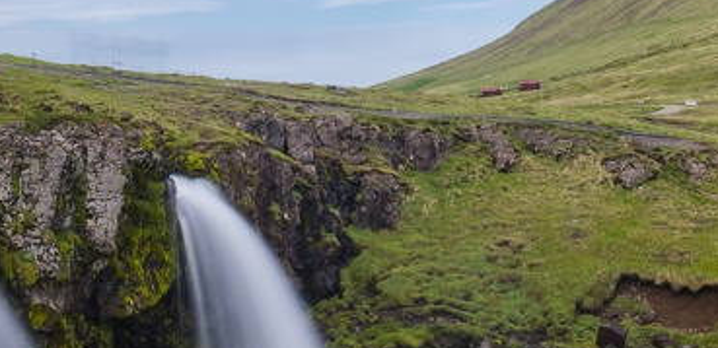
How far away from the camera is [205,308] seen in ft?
132

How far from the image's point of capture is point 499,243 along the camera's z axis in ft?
170

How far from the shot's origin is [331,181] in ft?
181

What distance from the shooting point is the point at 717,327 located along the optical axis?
39357 millimetres

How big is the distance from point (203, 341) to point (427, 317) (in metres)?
11.5

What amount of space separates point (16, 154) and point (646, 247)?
31660 mm

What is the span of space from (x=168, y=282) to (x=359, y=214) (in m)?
19.9

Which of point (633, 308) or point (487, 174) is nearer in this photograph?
point (633, 308)

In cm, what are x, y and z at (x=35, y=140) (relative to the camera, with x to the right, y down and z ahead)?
(-1187, -126, 3518)

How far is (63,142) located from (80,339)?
7.48m

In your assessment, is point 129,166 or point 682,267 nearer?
point 129,166

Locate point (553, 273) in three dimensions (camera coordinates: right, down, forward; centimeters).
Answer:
(1078, 551, 4732)

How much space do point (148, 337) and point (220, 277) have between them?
15.3 feet

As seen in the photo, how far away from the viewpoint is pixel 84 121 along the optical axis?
4588 centimetres

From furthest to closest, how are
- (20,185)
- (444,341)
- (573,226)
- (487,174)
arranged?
(487,174) > (573,226) > (444,341) > (20,185)

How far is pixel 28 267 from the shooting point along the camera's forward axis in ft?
106

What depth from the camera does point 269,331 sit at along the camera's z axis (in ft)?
135

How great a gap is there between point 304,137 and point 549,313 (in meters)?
20.9

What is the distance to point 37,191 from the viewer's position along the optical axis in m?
34.0

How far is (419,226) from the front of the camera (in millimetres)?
55061

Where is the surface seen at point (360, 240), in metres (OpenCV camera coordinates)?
(0.27, 3.95, 52.86)

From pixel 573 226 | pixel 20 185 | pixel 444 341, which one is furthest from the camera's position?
pixel 573 226
